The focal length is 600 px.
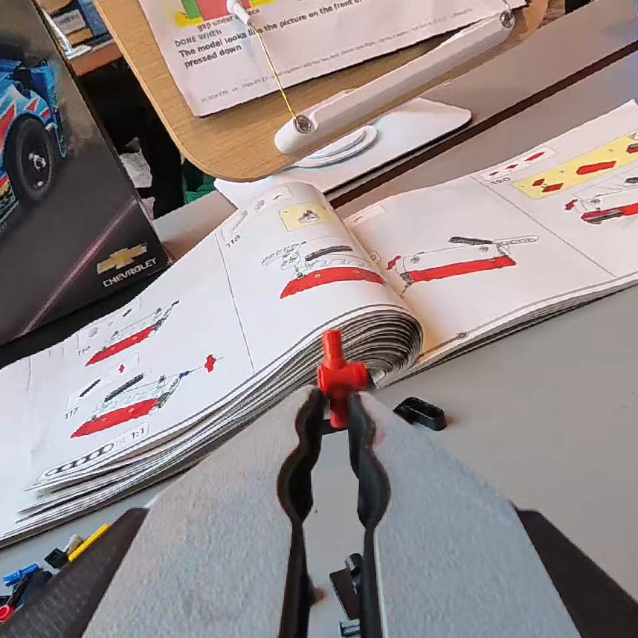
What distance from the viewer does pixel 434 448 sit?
0.106 meters

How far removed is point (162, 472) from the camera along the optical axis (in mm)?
299

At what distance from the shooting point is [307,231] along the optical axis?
376mm

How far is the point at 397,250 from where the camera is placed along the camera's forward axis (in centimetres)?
40.1

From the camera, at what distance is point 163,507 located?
3.61 inches

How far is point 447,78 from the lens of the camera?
0.510 meters

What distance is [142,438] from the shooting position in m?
0.298

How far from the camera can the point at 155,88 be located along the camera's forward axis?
44.5cm

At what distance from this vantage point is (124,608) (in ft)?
0.237
